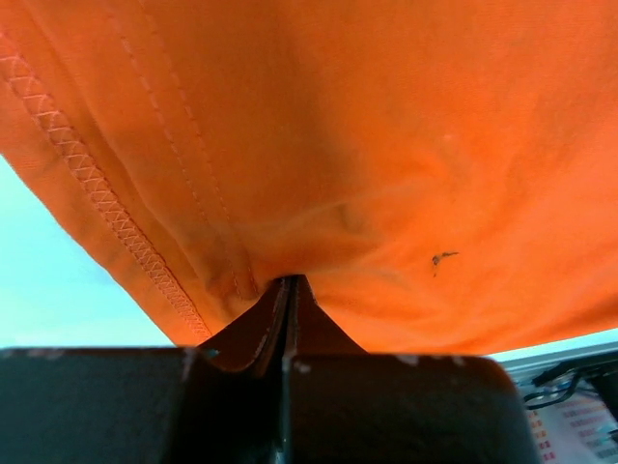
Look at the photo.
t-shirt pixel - (367, 145)
